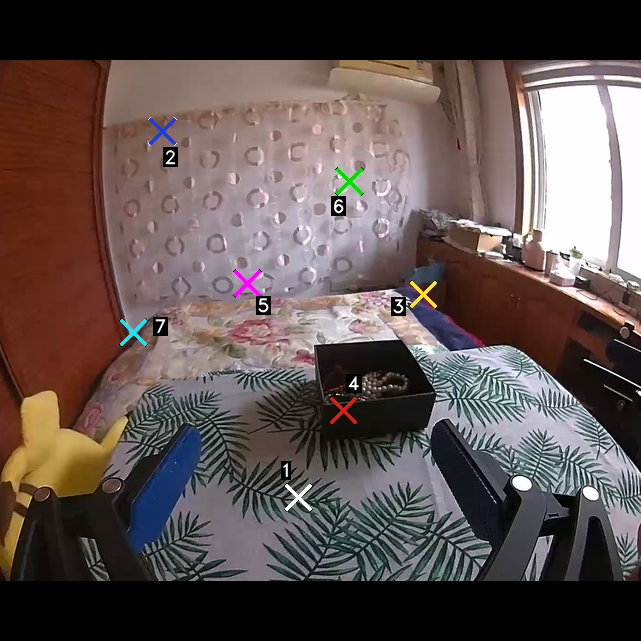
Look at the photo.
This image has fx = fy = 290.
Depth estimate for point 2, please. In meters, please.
1.53 meters
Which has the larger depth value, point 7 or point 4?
Point 7
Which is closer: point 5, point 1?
Point 1
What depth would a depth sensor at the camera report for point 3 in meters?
1.56 meters
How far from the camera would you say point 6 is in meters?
1.98 meters
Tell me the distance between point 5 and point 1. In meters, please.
2.03 meters
